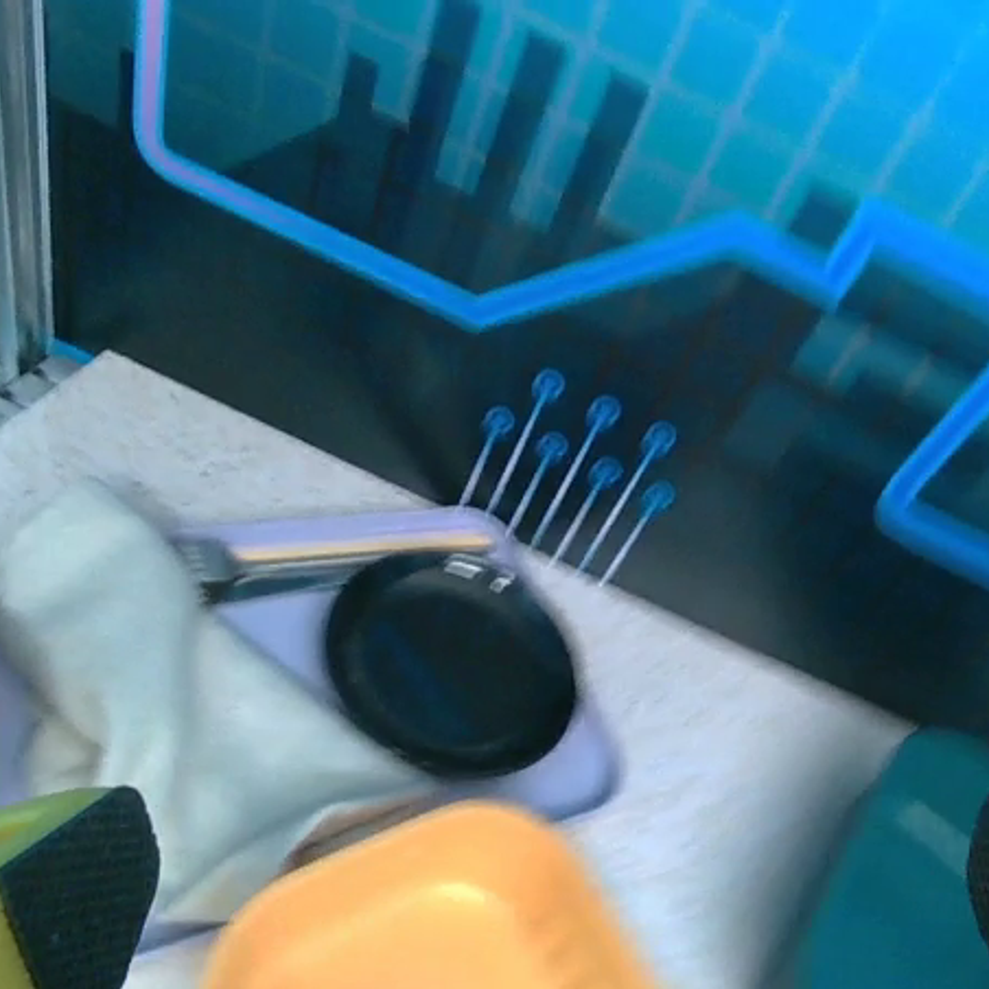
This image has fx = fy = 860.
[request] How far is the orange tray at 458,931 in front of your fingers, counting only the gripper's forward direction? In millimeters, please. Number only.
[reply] 197
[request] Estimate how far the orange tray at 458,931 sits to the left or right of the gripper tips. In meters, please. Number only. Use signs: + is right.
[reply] -0.047
